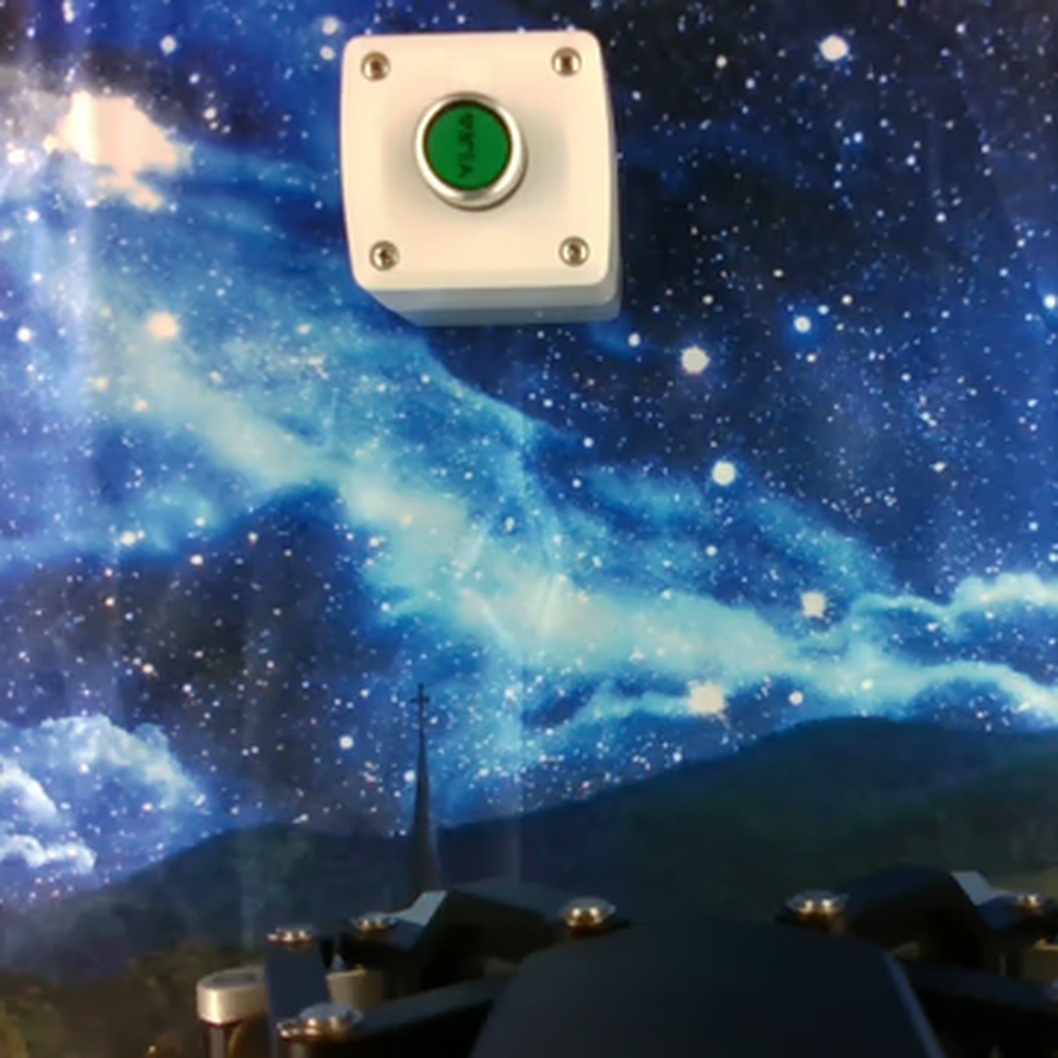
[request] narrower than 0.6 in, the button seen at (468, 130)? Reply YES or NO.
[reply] NO
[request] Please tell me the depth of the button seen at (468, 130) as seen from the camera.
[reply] 0.357 m
